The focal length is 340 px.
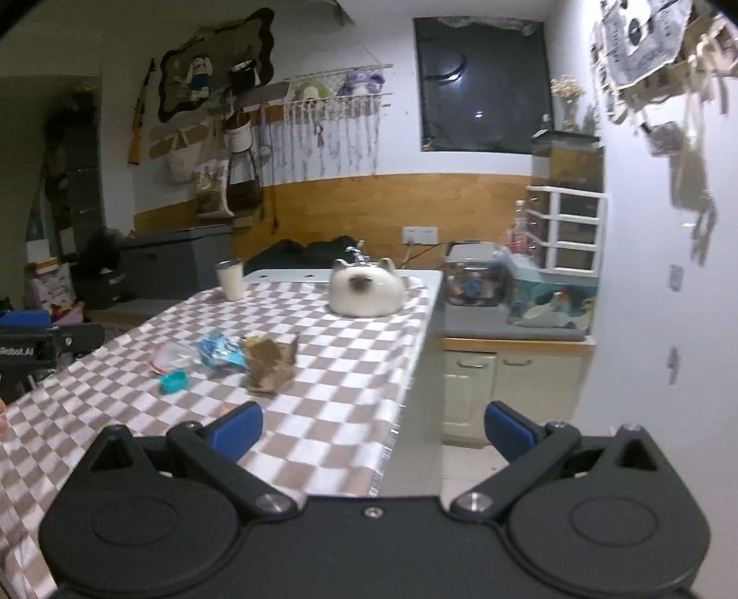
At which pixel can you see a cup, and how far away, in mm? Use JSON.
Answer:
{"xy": [231, 279], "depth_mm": 904}

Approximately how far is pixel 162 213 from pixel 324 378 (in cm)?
221.7

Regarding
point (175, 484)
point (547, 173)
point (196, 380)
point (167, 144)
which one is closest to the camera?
point (175, 484)

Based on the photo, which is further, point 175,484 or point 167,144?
point 167,144

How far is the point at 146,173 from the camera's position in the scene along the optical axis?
1.928 metres

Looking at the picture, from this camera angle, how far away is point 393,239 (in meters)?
1.724

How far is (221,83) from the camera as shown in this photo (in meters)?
1.570

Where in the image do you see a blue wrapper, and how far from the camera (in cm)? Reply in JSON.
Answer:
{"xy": [222, 353], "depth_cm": 53.5}

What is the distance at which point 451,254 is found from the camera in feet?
4.635

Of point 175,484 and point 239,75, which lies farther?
point 239,75

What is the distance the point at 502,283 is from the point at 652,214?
2.350 feet

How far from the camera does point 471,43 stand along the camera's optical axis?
1.307m

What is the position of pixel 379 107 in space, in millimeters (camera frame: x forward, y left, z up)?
(1496, -14, 1073)

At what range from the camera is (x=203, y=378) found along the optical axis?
52.9 centimetres

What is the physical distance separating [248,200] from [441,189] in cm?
106.0

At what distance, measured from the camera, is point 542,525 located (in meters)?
0.045

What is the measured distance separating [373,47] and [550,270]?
1.422 metres

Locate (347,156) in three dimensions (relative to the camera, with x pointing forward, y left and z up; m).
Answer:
(1.632, 0.150, 0.841)

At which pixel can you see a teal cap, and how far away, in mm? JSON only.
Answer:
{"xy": [174, 381], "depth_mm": 501}

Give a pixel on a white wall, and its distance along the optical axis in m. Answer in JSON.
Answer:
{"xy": [669, 323], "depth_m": 0.581}

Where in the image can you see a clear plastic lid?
[169,356]

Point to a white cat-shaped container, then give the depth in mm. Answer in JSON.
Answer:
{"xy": [367, 293], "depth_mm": 738}

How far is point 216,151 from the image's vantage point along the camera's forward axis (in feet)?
5.699
